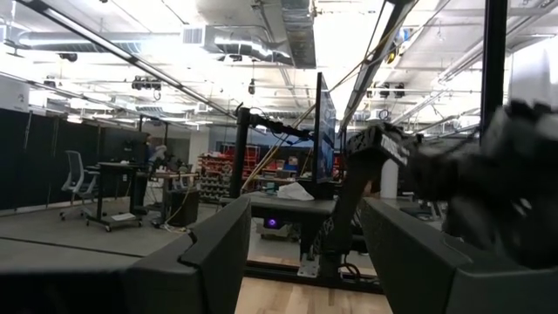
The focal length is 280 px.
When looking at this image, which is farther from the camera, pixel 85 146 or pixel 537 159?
pixel 85 146

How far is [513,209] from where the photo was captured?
0.231 meters

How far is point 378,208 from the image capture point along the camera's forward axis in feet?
0.301

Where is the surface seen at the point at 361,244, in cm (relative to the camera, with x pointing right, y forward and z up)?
(26.5, 93.3, -28.1)

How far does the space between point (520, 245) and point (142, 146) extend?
4697mm

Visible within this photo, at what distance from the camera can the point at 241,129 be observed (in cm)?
96.3

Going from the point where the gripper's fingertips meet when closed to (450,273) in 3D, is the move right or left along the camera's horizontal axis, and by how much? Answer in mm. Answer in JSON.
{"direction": "right", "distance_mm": 25}

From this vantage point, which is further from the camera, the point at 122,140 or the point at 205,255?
the point at 122,140

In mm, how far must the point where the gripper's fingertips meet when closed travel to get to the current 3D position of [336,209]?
572

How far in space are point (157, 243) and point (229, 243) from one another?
3.493m

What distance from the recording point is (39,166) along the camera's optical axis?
3787mm

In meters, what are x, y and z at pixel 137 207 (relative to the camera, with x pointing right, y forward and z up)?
(-2.023, 3.942, -0.666)

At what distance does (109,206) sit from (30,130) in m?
1.399

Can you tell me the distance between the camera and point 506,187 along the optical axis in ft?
0.780

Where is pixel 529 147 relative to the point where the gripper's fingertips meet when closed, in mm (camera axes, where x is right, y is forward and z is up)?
(188, 113, 28)

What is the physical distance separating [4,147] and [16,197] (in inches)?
25.44

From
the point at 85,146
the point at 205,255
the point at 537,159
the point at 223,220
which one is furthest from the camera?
the point at 85,146

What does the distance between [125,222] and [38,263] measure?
3.996 ft

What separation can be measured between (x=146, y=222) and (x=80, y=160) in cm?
127.9

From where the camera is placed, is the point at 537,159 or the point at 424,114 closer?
the point at 537,159

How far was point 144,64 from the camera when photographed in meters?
4.250

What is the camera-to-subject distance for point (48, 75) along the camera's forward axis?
4573mm

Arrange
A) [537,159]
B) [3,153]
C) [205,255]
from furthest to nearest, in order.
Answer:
1. [3,153]
2. [537,159]
3. [205,255]

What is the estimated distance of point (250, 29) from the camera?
11.000 feet

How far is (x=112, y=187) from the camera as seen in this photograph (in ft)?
12.811

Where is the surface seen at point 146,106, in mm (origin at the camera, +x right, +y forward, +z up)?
(-2470, 5160, 970)

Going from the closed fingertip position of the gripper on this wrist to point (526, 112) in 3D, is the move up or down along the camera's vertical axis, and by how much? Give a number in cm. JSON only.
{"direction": "up", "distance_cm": 6.1}
